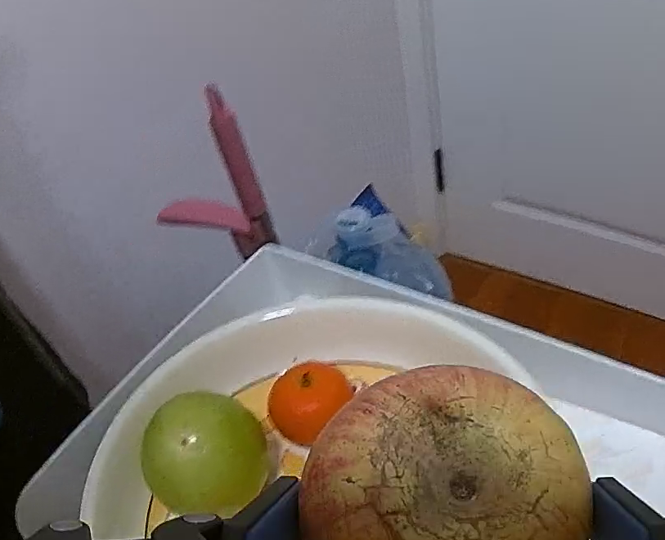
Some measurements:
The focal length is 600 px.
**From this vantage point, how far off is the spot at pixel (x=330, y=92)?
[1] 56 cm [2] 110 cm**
2

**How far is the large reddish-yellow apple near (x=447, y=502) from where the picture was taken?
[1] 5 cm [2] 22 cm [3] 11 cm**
3

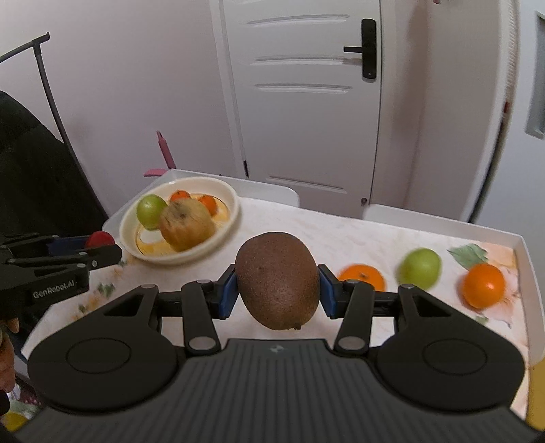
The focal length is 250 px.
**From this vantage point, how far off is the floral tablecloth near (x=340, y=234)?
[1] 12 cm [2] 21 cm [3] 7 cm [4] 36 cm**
4

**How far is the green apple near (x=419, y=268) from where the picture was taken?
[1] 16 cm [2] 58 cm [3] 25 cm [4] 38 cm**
3

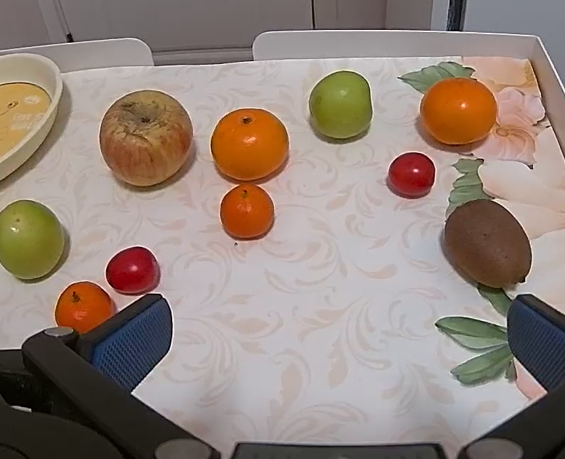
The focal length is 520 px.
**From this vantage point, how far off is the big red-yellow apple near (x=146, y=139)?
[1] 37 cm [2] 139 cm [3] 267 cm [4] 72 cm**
1

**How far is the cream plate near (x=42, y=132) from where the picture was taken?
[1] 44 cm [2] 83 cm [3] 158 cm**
1

